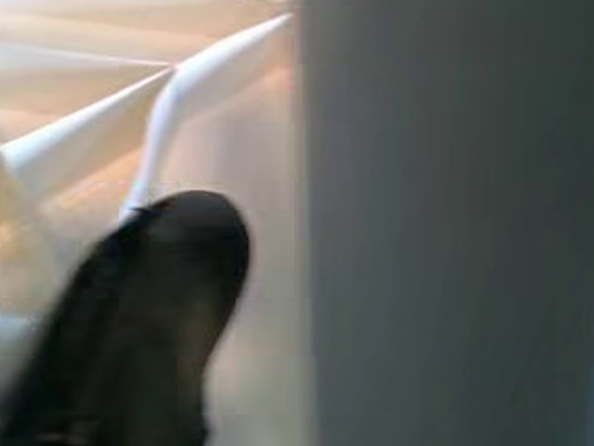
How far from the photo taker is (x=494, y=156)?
0.154 ft

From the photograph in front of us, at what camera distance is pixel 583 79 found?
0.133 ft

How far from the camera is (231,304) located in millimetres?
89

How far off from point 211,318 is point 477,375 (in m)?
0.036

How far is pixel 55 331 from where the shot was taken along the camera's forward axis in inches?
2.81

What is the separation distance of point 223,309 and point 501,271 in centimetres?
4.4

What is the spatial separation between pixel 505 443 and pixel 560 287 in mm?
13

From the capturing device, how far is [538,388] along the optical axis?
0.163ft

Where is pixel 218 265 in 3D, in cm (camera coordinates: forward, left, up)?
(8.6, 0.9, -0.5)

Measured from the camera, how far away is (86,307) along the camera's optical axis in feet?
0.240

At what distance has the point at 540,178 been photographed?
45mm

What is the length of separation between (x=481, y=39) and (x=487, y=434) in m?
0.028

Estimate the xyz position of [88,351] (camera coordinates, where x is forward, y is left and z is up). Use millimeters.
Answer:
(68, 18, -11)

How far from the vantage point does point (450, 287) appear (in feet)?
0.176

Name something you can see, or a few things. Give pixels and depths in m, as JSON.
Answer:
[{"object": "leg", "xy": [591, 170], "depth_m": 0.042}]
